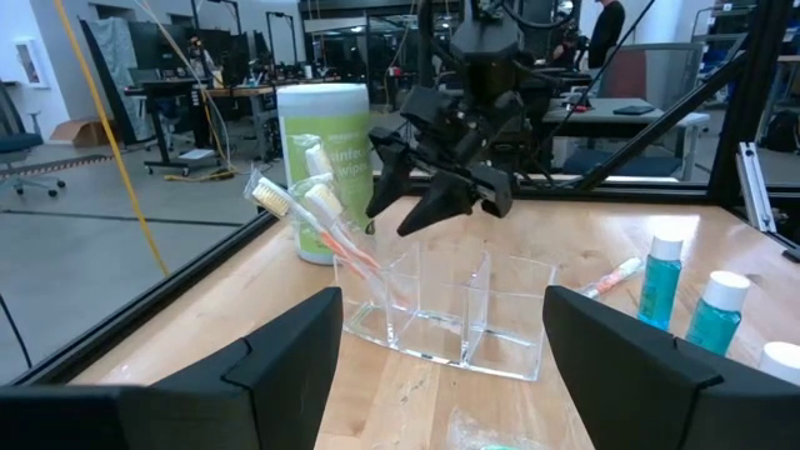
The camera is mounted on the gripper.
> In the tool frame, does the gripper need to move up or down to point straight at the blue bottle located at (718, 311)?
Down
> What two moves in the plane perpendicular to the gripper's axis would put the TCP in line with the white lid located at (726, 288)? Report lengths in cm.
20.4 cm right, 7.2 cm down
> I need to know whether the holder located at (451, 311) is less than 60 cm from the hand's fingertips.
Yes
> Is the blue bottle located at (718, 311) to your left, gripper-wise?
No
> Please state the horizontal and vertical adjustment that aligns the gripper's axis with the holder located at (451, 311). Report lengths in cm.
3.9 cm right, 16.9 cm down
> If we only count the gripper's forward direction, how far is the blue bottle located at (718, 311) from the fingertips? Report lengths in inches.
5.7 in
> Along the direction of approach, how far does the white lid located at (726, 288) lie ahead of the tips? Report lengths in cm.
14.0 cm
